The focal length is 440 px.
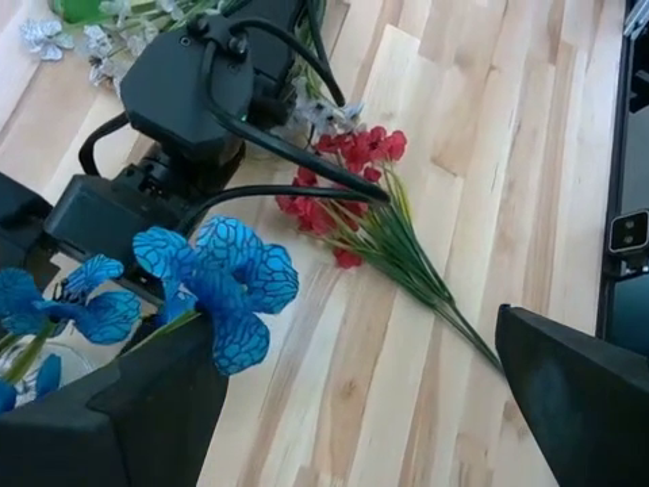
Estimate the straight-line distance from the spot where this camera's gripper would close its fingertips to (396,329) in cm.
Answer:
29.9

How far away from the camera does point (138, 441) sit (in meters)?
0.062

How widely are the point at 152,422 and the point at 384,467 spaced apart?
34.9 cm

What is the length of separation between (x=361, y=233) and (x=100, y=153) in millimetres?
233

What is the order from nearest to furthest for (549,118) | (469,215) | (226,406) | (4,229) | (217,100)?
(217,100) < (4,229) < (226,406) < (469,215) < (549,118)

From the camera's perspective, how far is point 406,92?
46.6 centimetres

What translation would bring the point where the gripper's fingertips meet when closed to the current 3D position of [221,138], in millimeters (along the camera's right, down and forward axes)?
(-64, -73, 114)

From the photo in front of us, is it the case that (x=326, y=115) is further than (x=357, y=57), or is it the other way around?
(x=357, y=57)

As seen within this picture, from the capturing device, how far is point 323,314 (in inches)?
15.08

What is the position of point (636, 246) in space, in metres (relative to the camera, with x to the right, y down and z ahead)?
(0.327, 0.003, 0.451)

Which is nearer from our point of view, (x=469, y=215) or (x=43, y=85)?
(x=43, y=85)

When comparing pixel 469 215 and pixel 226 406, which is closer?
pixel 226 406

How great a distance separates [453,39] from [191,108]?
0.395 meters

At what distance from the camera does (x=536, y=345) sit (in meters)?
0.088

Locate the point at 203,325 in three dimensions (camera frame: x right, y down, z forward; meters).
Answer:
(-0.025, 0.017, 0.091)

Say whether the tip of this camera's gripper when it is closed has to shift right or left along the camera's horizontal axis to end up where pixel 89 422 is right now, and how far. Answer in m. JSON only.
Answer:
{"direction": "left", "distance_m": 0.041}

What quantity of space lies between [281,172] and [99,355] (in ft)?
0.691

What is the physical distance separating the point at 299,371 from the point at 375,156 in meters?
0.199

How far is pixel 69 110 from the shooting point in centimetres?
36.5

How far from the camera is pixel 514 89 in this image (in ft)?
1.677

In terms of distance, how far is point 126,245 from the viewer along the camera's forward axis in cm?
21.8

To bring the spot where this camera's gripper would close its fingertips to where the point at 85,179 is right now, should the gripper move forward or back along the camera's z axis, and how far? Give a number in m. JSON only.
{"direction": "forward", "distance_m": 0.111}

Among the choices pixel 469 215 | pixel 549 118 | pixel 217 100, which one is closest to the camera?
pixel 217 100

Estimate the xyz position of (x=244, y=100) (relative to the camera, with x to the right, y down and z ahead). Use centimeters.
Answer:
(-4.2, -7.4, 22.8)

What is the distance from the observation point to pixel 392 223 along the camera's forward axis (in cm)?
40.6

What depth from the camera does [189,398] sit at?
3.10 inches

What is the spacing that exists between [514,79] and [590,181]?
0.494 feet
